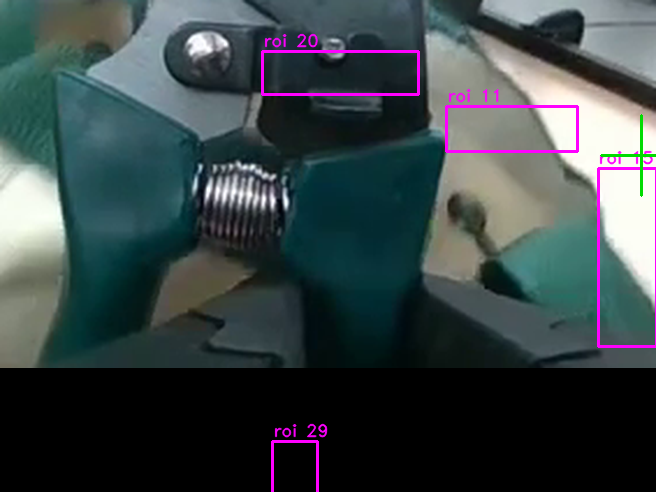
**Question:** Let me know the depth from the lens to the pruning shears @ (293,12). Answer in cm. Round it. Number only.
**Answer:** 10

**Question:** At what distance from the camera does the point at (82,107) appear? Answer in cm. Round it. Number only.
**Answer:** 10

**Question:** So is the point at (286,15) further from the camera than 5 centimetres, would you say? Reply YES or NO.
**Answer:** YES.

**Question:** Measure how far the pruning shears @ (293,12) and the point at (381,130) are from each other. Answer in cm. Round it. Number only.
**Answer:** 2

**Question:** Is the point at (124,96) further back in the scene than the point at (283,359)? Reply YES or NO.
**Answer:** YES.

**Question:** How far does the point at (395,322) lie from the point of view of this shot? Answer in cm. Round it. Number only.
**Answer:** 10

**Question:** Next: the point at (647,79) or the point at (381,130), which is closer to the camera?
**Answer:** point at (381,130)

